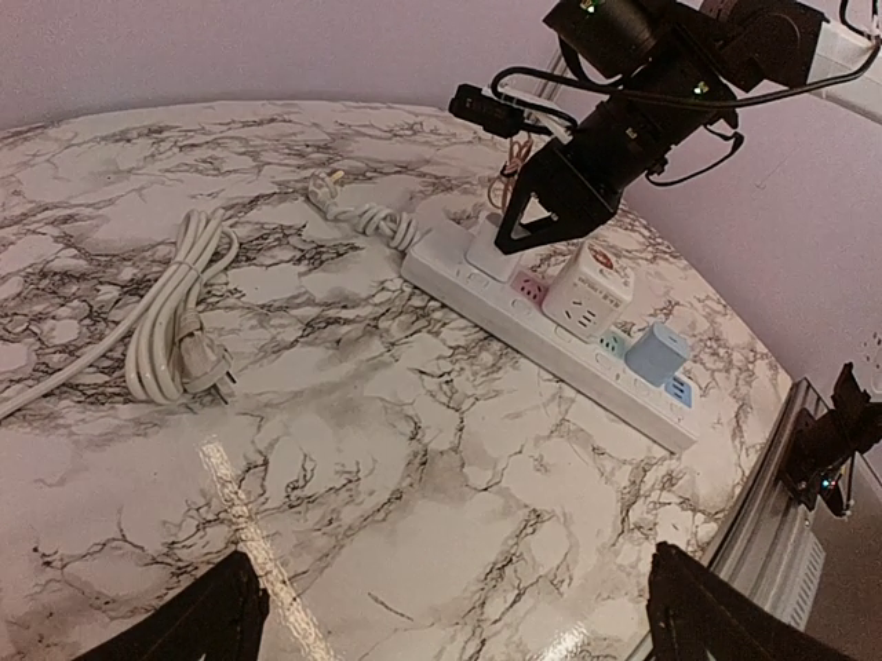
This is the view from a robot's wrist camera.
| the white adapter near x=593, y=288 width, estimated | 6 cm. |
| measured distance the white adapter near x=593, y=288 to the white strip near x=298, y=618 | 31 cm. |
